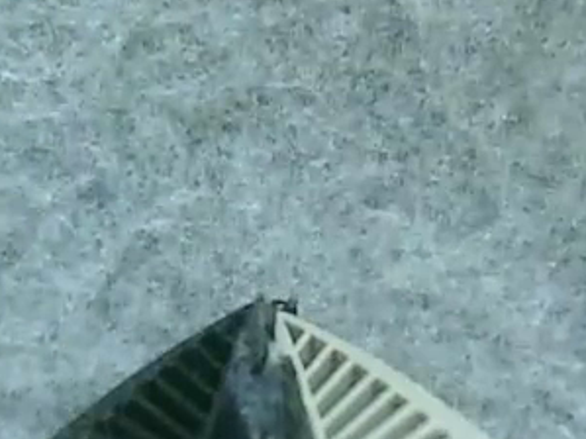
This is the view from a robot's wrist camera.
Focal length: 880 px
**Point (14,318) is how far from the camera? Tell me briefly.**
The distance from the camera to point (14,318) is 0.133 meters.

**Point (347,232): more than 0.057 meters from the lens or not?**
yep

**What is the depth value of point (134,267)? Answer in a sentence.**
Seen from the camera, point (134,267) lies at a depth of 0.134 meters.

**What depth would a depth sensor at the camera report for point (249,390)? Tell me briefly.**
Measured from the camera, point (249,390) is 0.118 meters away.

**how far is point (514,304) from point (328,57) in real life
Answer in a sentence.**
A straight line from point (328,57) to point (514,304) would be 0.047 meters long.

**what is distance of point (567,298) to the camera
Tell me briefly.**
Point (567,298) lies at roughly 0.133 meters from the camera.

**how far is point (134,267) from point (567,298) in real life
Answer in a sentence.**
The segment joining point (567,298) and point (134,267) has a length of 0.066 meters.

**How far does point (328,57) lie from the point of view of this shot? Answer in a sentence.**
The distance from the camera to point (328,57) comes out to 0.135 meters.

